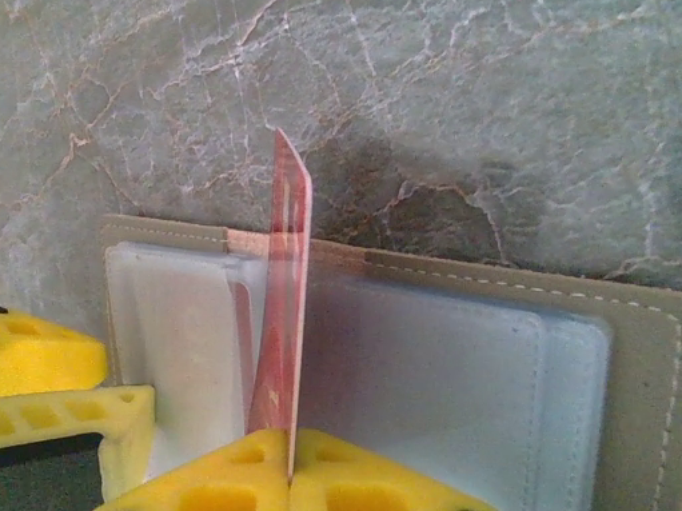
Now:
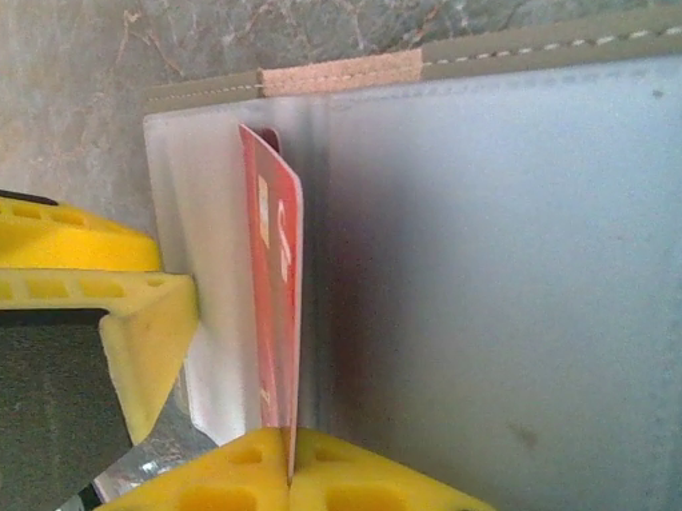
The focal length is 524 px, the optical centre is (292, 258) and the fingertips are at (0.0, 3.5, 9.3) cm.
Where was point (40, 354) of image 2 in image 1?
[47, 482]
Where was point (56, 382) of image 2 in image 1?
[57, 504]
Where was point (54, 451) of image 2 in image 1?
out of view
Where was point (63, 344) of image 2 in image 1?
[66, 470]
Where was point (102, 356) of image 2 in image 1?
[97, 476]
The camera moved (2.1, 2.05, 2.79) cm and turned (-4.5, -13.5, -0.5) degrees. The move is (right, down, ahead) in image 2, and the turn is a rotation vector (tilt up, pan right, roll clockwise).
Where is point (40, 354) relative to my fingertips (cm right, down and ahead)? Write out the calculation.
Same point in image 1: (47, 482)
Lens distortion: small
Corrected for the turn = (47, 482) rotated by (4.5, 13.5, 0.5) degrees = (188, 419)
Disparity in x = 188 - 40 = 148 px
Pixels from centre = 188 - 292 = -104 px
Depth = (focal length * move right - pixels from centre * move ahead) / disparity = (524 * 2.1 - (-104) * 2.79) / 148 = (1100.4 - (-290.16)) / 148 = 1390.56 / 148 = 9.4 cm
Right of the camera = (x - centre x) * depth / focal length = (40 - 292) * 9.4 / 524 = -4.5 cm
Down from the camera = (y - centre y) * depth / focal length = (354 - 258) * 9.4 / 524 = 1.7 cm
From the fingertips = (right, down, depth) - fingertips = (-4.5, 1.7, 9.4) - (0.0, 3.5, 9.3) = (-4.5, -1.8, 0.1) cm
If I closed now, would that point be between the fingertips? maybe
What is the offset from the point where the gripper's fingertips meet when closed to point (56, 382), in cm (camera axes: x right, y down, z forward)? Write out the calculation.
Same point in image 1: (57, 504)
Lens distortion: small
Corrected for the turn = (57, 504) rotated by (4.5, 13.5, 0.5) degrees = (197, 439)
Disparity in x = 197 - 56 = 141 px
Pixels from centre = 197 - 292 = -95 px
Depth = (focal length * move right - pixels from centre * move ahead) / disparity = (524 * 2.1 - (-95) * 2.79) / 141 = (1100.4 - (-265.05)) / 141 = 1365.45 / 141 = 9.7 cm
Right of the camera = (x - centre x) * depth / focal length = (56 - 292) * 9.7 / 524 = -4.4 cm
Down from the camera = (y - centre y) * depth / focal length = (382 - 258) * 9.7 / 524 = 2.3 cm
From the fingertips = (right, down, depth) - fingertips = (-4.4, 2.3, 9.7) - (0.0, 3.5, 9.3) = (-4.4, -1.2, 0.4) cm
If I closed now, would that point be between the fingertips? maybe
